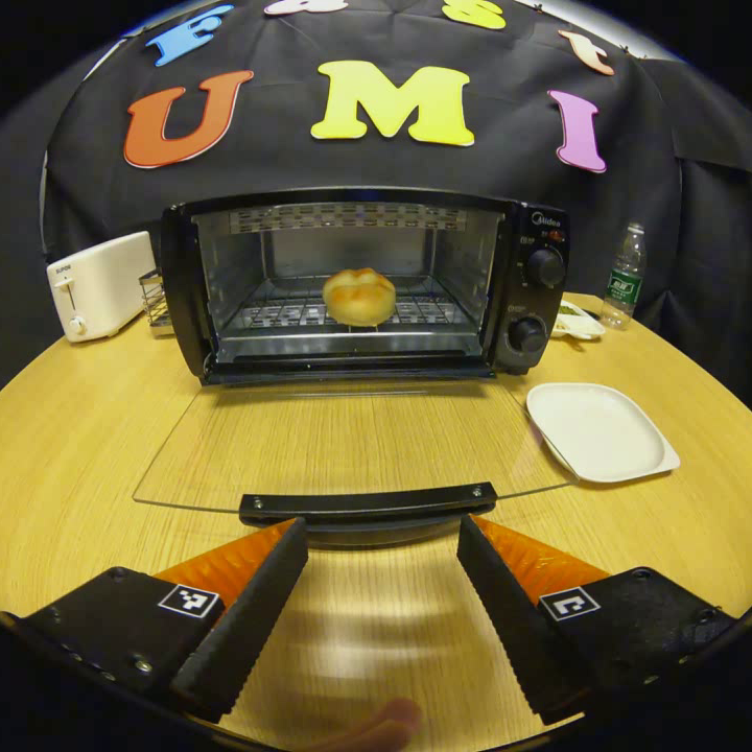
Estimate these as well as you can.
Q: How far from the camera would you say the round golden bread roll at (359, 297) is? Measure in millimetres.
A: Approximately 275mm.
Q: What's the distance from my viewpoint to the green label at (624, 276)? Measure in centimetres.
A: Approximately 39.8cm.
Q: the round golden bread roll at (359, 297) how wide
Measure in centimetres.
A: Approximately 6.4cm.
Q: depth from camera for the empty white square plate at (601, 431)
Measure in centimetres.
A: Approximately 24.4cm.
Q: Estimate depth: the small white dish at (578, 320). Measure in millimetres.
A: Approximately 422mm.
